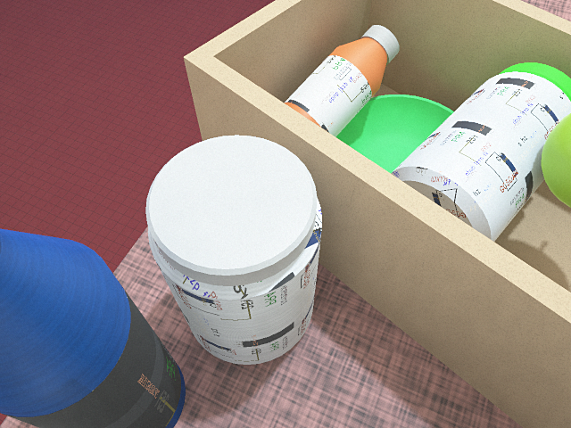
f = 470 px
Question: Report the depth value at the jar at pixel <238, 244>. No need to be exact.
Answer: 206 mm.

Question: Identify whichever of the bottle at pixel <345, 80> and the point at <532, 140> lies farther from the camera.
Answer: The bottle at pixel <345, 80>.

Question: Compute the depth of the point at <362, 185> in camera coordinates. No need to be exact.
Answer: 244 mm.

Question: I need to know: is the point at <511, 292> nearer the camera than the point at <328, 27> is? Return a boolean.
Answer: True

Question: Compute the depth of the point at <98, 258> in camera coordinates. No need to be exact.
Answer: 186 mm.

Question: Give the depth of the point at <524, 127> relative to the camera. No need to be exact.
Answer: 280 mm.

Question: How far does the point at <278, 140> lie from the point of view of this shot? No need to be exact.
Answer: 276 mm.

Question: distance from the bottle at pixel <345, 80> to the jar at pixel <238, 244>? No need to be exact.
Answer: 187 mm.

